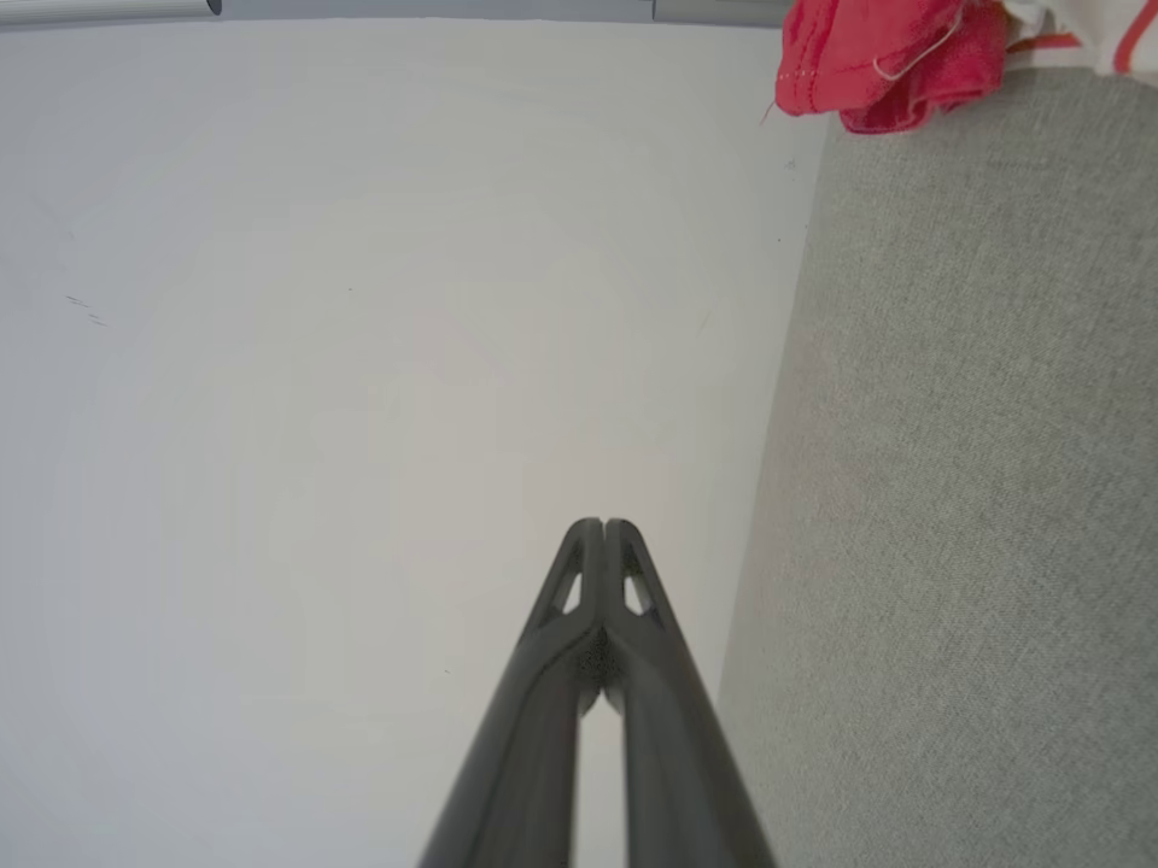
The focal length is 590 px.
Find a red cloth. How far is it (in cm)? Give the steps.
Location: (843, 34)
Endpoints: (781, 66), (1002, 66)
Apparent size = 1002 - 781 = 221 px
True size ~ 6.4 cm
Distance = focal length * true size / apparent size = 590 * 6.4 / 221 = 17.1 cm
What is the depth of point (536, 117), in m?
0.498
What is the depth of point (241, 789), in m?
0.765
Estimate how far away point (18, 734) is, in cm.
69.3
